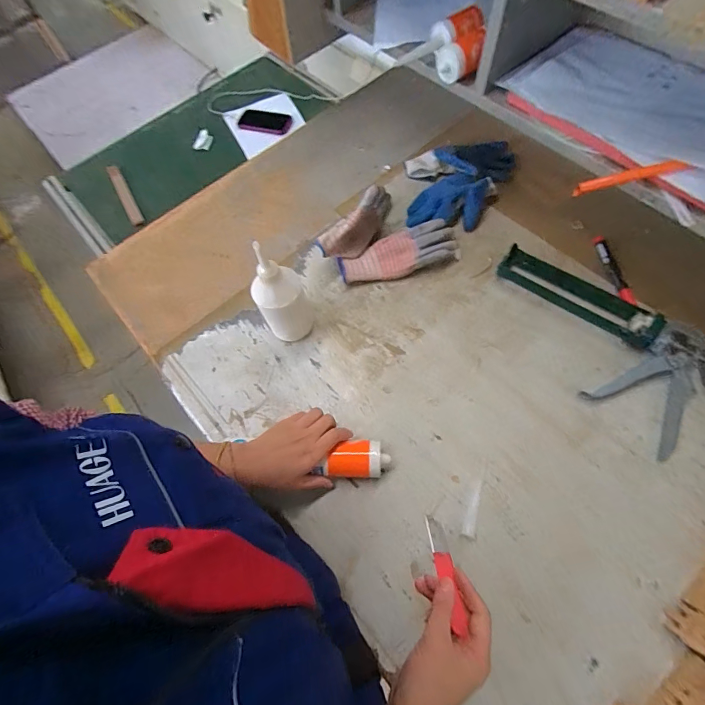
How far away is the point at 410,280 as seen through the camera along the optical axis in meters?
0.664

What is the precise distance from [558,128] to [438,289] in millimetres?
271

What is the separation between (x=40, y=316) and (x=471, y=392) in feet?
8.536

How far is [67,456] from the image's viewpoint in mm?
235

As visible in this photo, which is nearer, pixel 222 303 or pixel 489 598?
pixel 489 598

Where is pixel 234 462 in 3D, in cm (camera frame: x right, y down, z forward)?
(-13.8, 12.8, 45.4)

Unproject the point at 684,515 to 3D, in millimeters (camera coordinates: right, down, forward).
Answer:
(415, 205, 486)

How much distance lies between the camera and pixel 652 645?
17.14 inches

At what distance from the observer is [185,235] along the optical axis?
29.69 inches

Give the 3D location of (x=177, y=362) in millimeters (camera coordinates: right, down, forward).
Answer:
(-287, 17, 638)

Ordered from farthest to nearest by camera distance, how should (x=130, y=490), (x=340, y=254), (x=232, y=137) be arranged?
1. (x=232, y=137)
2. (x=340, y=254)
3. (x=130, y=490)

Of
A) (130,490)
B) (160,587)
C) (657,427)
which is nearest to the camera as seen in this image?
(160,587)

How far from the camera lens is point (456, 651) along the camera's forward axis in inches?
13.82

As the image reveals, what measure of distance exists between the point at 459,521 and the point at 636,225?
1.879 feet

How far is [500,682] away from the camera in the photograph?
44.4 cm

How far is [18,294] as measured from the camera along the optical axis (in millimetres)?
2182

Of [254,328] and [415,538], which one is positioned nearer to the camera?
[415,538]

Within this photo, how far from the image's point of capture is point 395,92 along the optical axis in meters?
0.836

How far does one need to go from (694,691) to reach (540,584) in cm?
15.9

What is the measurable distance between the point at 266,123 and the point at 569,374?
1.212 m

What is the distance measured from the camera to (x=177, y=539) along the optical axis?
0.741 ft

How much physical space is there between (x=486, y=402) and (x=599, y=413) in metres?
0.152

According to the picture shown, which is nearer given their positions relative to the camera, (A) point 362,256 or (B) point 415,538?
(B) point 415,538
